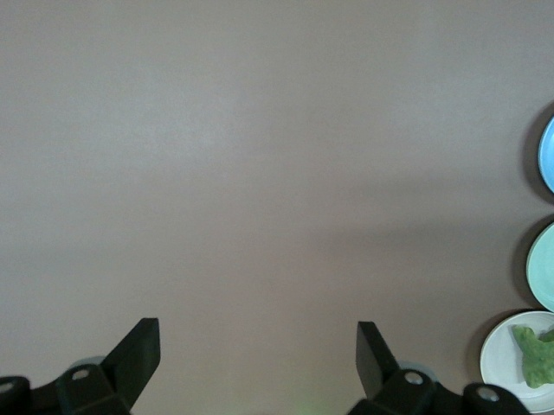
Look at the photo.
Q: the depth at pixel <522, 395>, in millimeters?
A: Roughly 642 mm.
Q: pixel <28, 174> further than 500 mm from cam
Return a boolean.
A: True
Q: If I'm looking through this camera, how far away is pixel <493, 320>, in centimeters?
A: Pixel <493, 320> sits about 62.6 cm away.
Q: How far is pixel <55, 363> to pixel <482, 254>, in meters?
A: Around 0.846 m, point to point.
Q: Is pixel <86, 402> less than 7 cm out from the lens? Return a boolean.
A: False
